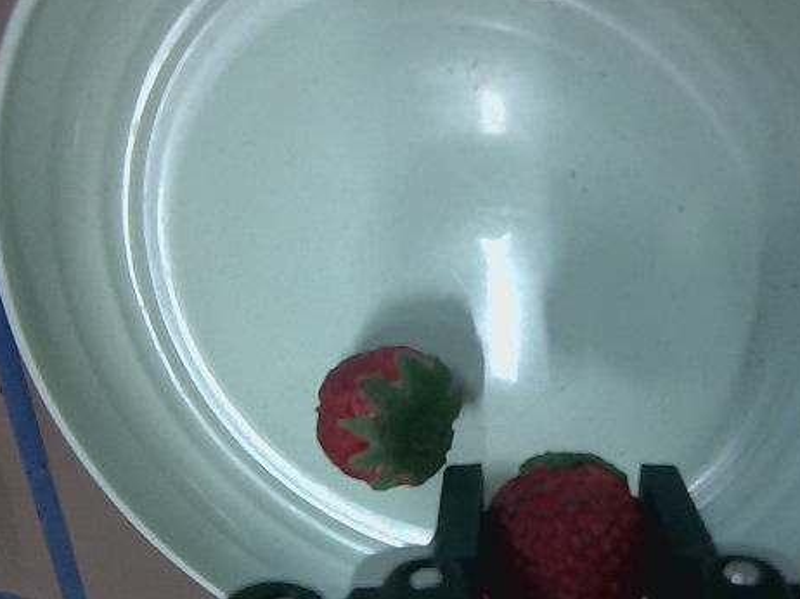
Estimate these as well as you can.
[INFO] left-right and up-down from the gripper axis to the plate at column 613, row 160: 0.9 centimetres to the right, then 6.9 centimetres up
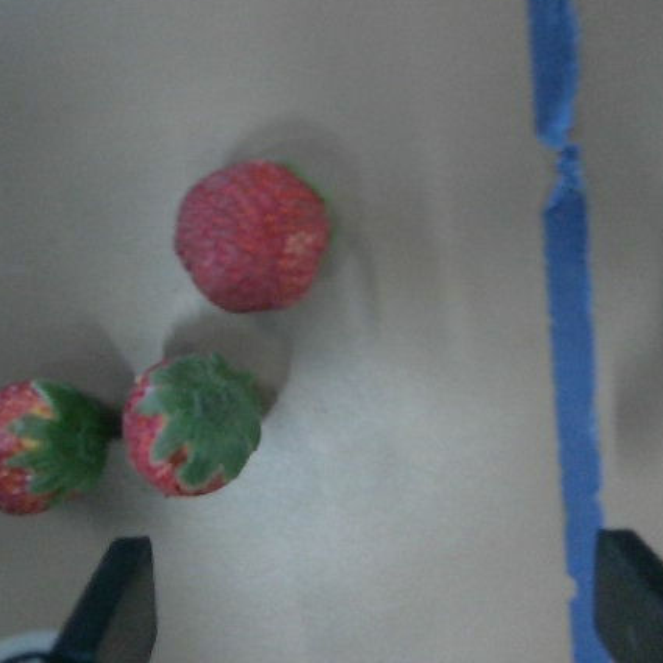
[INFO] left-right and up-down from the gripper axis to the strawberry at column 251, row 241: 2.4 centimetres to the left, then 6.9 centimetres up
